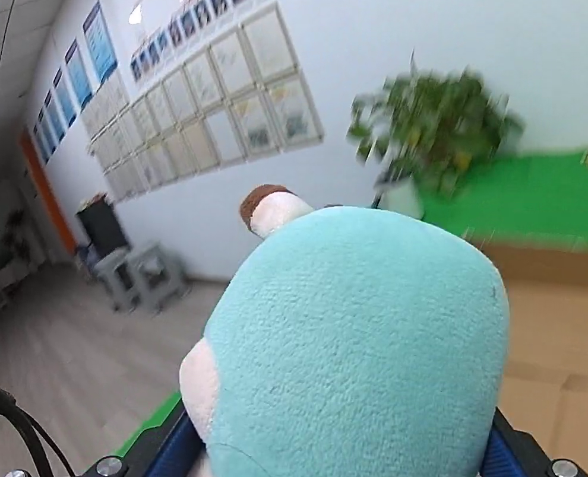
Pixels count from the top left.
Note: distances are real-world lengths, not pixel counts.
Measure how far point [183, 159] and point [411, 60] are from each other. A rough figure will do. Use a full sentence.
Point [183, 159] and point [411, 60] sit about 1.4 meters from each other.
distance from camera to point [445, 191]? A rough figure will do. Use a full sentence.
The photo places point [445, 191] at a depth of 0.9 meters.
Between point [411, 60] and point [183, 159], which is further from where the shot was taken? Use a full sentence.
Checking point [183, 159] against point [411, 60], the farther from the camera turns out to be point [183, 159].
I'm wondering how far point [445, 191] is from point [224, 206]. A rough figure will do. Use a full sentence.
The segment joining point [224, 206] and point [445, 191] has a length of 1.4 meters.
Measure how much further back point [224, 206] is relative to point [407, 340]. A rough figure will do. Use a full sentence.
Behind point [407, 340], at a greater camera distance, sits point [224, 206], by 2.0 meters.
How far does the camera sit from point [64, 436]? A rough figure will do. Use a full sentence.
Point [64, 436] is at a depth of 1.5 meters.
